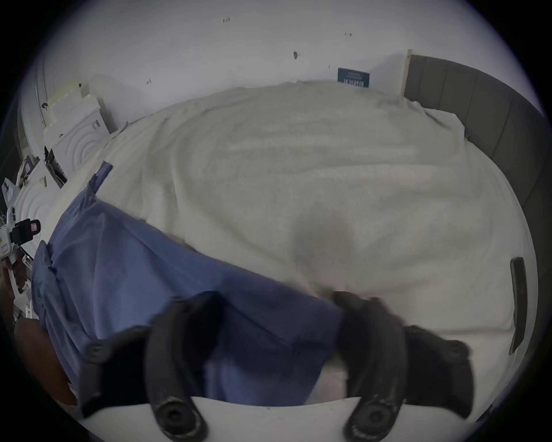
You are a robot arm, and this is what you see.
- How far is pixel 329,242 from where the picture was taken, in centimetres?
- roughly 11.7 centimeters
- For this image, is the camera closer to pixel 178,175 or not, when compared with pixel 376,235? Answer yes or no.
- no
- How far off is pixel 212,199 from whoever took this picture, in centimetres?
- roughly 15.1 centimeters
